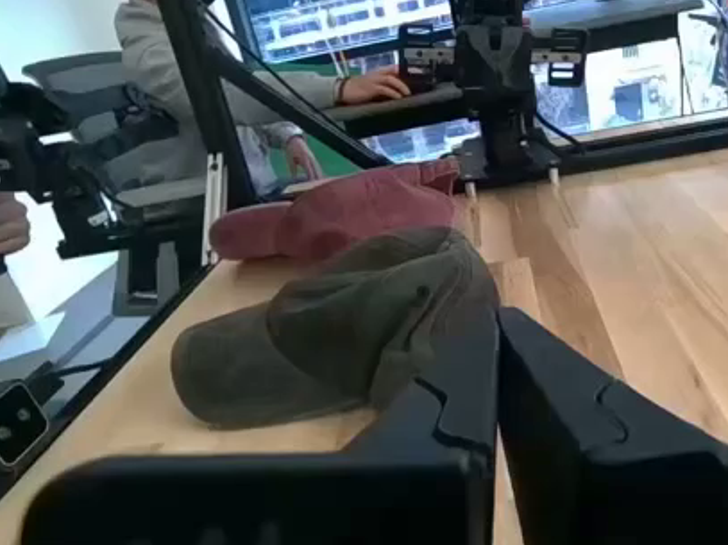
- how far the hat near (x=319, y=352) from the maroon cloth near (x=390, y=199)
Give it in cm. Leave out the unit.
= 20.5
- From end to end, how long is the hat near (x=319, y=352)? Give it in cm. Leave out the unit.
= 22.5
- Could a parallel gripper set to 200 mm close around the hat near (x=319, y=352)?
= Yes.
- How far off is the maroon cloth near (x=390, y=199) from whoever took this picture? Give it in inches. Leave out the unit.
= 21.9
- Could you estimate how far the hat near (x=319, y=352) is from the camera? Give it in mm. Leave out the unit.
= 387
